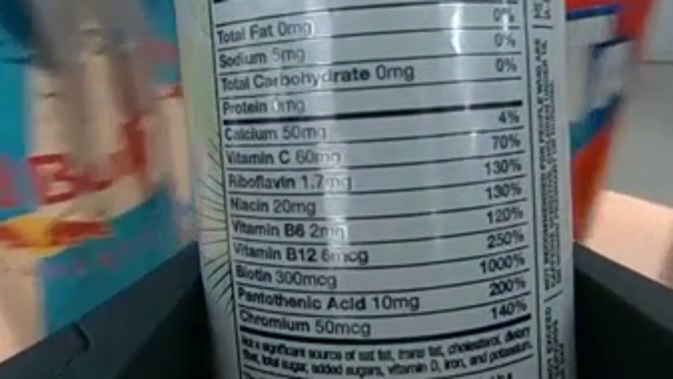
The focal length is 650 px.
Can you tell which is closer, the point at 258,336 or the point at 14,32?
the point at 258,336

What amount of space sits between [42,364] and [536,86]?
6.4 centimetres

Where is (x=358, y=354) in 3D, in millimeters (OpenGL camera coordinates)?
(3, -19, -78)

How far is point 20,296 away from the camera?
15.6 cm

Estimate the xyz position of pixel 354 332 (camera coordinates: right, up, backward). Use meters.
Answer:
(0.002, -0.017, -0.077)

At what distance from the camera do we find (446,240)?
7.6cm

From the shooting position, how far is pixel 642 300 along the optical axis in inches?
3.25

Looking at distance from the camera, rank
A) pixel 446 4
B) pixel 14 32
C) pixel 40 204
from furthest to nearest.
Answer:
pixel 40 204, pixel 14 32, pixel 446 4

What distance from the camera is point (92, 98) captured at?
14.1cm

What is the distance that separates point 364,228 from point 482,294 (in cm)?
1.6

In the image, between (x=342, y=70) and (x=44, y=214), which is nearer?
(x=342, y=70)

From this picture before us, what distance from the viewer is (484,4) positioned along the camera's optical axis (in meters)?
0.075

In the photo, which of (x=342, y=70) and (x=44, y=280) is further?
(x=44, y=280)

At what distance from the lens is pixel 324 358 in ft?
0.257

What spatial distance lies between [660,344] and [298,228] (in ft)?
0.145

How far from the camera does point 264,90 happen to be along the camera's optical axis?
3.01 inches

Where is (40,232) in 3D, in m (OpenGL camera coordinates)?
(-0.066, -0.010, -0.145)

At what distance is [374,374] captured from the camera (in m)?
0.078

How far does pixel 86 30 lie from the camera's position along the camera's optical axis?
133mm

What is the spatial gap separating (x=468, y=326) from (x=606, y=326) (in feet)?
0.075

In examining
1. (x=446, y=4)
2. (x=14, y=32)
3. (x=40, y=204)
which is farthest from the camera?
(x=40, y=204)

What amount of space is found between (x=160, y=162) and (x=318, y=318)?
10.3 centimetres

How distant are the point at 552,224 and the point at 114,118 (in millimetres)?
104
